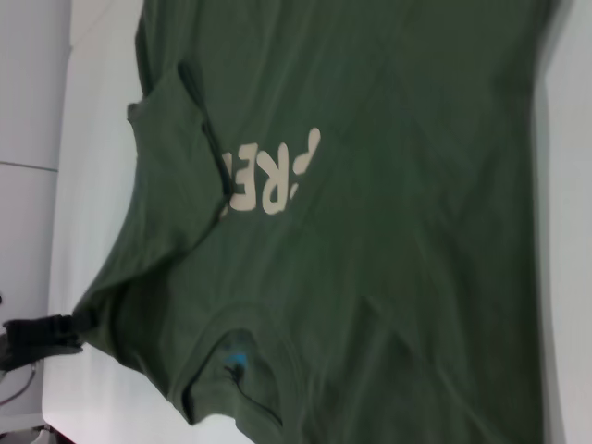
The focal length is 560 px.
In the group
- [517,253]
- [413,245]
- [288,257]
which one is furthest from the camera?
[288,257]

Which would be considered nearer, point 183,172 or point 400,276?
point 400,276

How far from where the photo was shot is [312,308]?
0.359m

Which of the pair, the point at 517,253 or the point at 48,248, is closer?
the point at 517,253

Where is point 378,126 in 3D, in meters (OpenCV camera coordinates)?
(0.044, -0.057, 0.323)

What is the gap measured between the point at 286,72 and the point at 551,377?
0.888 ft

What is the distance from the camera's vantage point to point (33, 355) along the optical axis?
1.967ft

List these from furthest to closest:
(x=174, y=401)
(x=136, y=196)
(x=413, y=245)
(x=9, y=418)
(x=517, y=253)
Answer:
(x=9, y=418)
(x=136, y=196)
(x=174, y=401)
(x=413, y=245)
(x=517, y=253)

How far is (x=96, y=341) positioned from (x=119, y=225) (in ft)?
0.469

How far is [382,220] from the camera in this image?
1.032 ft

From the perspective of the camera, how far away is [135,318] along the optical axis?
22.81 inches

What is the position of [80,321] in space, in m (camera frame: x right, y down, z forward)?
(-0.237, 0.104, 0.603)

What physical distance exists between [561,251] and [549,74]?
0.256 feet

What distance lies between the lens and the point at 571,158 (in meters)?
0.238

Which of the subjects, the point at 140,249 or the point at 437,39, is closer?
the point at 437,39

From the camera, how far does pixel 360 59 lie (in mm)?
344

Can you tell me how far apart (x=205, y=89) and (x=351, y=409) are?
319 mm

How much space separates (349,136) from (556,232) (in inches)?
5.63

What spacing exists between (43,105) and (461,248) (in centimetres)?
86.4

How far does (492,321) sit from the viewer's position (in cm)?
25.6

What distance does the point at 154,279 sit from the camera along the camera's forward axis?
56.3 centimetres

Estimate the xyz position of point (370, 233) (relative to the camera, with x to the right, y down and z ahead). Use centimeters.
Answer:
(3.9, 0.5, 32.1)

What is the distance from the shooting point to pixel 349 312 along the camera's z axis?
33.0cm
